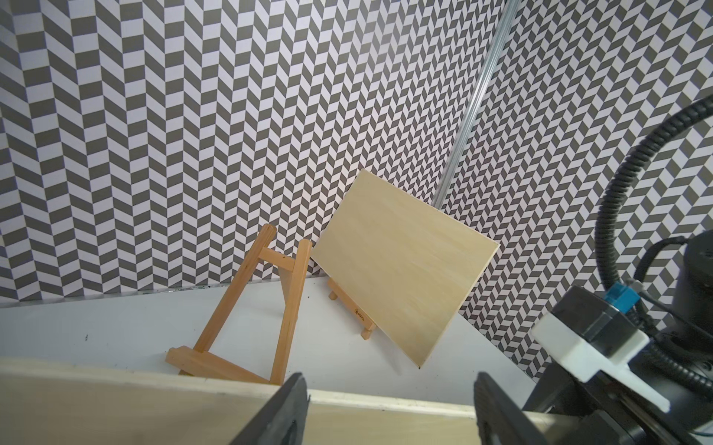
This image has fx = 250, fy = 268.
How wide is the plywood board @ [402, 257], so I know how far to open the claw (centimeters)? About 24.8 cm.
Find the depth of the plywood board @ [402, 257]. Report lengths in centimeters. About 51.8 cm.
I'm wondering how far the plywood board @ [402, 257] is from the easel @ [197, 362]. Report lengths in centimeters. About 39.5 cm.
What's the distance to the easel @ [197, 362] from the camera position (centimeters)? About 39.9 cm.
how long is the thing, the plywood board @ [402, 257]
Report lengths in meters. About 0.350 m.
